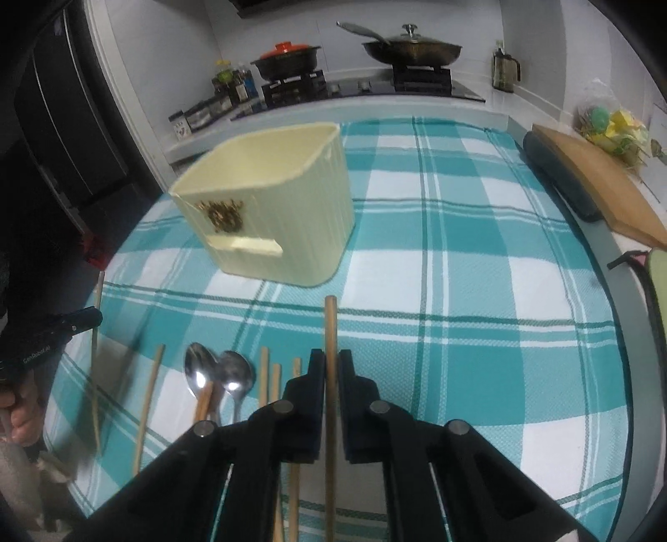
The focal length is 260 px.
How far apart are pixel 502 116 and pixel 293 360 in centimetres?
66.1

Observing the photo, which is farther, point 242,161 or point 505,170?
point 505,170

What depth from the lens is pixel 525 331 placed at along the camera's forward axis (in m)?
0.184

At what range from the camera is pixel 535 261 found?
22.2 cm

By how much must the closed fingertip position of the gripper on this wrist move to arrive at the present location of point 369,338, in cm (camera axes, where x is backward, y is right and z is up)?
(-8.9, 3.4, -0.7)

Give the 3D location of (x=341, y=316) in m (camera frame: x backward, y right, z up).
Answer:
(-0.237, 0.011, -0.026)

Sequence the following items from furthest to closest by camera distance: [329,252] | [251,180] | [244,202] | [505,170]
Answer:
[505,170]
[251,180]
[329,252]
[244,202]

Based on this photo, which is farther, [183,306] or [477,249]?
[183,306]

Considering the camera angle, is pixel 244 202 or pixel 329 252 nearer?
pixel 244 202

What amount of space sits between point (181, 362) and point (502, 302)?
1.096ft

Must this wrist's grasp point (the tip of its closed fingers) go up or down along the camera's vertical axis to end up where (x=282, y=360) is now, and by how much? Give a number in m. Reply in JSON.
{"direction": "down", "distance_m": 0.028}

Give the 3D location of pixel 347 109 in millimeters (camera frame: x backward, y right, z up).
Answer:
(-497, 43, 423)

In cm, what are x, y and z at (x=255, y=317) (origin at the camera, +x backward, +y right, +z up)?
(-25.3, -7.5, -2.9)

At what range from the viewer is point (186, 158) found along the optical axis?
0.675 m

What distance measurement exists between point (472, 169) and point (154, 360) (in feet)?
1.750

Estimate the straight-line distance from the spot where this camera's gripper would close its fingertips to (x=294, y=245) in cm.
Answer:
11.7

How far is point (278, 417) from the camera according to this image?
69 millimetres

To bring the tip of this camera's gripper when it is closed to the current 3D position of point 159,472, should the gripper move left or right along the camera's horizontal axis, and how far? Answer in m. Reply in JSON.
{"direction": "left", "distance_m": 0.044}

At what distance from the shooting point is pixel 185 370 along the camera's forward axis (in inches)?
8.21

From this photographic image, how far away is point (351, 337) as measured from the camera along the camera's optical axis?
8.77 inches

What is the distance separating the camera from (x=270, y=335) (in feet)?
0.780

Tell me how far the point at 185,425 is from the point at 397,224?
319 millimetres

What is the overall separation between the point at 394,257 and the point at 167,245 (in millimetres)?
368

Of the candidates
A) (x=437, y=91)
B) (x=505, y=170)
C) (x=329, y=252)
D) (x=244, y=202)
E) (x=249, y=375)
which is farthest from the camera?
(x=437, y=91)

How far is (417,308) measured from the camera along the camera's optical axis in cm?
22.5

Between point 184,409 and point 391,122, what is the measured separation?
65.0 cm

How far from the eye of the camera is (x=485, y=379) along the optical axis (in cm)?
17.2
